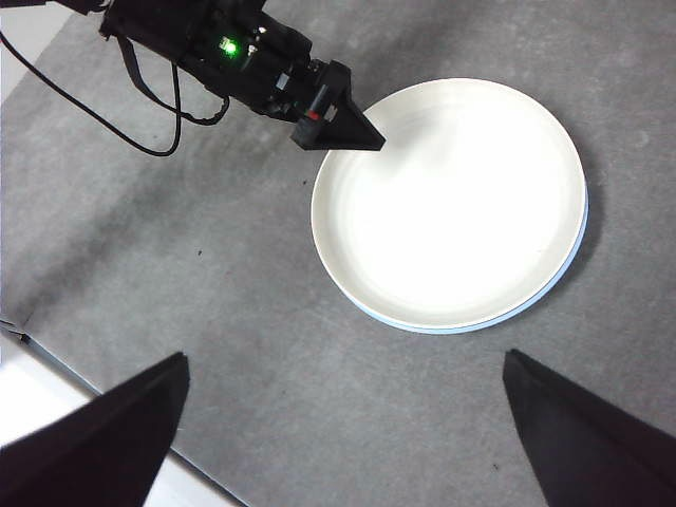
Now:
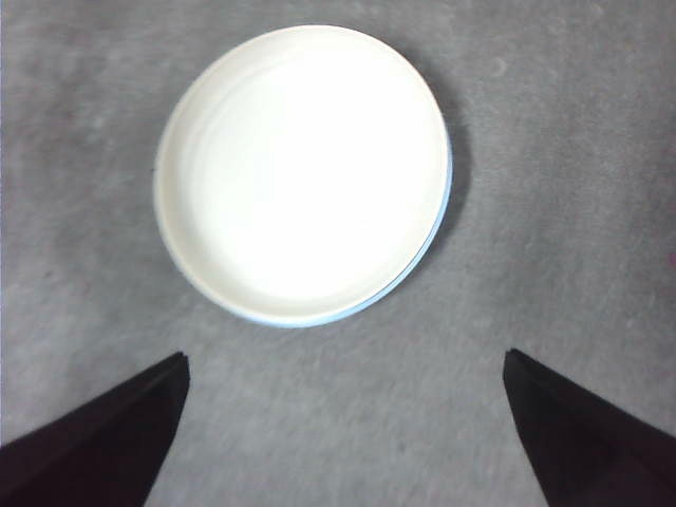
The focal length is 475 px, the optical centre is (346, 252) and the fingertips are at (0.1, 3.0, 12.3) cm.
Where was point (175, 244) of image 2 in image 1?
[318, 243]
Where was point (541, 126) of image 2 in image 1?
out of view
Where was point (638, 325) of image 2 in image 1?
out of view
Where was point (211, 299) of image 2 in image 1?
[341, 295]
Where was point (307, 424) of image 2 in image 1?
[408, 425]
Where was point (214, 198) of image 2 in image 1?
[356, 212]
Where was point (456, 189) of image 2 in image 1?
[586, 241]
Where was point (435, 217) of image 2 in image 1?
[563, 260]
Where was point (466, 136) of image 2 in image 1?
[601, 195]
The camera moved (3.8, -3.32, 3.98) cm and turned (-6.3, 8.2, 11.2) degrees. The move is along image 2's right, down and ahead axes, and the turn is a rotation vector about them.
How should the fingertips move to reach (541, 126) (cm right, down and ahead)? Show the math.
Same point in image 1: out of view, so can't triangulate
Depth by eye ≈ 31.4 cm
Right of the camera = (x - centre x) · depth / focal length = (541 - 346) · 31.4 / 475 = 12.9 cm
Down from the camera = (y - centre y) · depth / focal length = (126 - 252) · 31.4 / 475 = -8.3 cm
From the fingertips = (right, down, depth) - fingertips = (12.9, -8.3, 31.4) - (0.1, 3.0, 12.3) = (12.8, -11.3, 19.1) cm
If I closed now, would that point be between the fingertips? no
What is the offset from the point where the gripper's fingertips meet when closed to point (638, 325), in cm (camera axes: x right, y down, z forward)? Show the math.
Same point in image 1: out of view, so can't triangulate
Depth by eye ≈ 27.2 cm
Right of the camera = (x - centre x) · depth / focal length = (638 - 346) · 27.2 / 475 = 16.7 cm
Down from the camera = (y - centre y) · depth / focal length = (325 - 252) · 27.2 / 475 = 4.2 cm
From the fingertips = (right, down, depth) - fingertips = (16.7, 4.2, 27.2) - (0.1, 3.0, 12.3) = (16.6, 1.2, 14.9) cm
If I closed now, would that point be between the fingertips? no
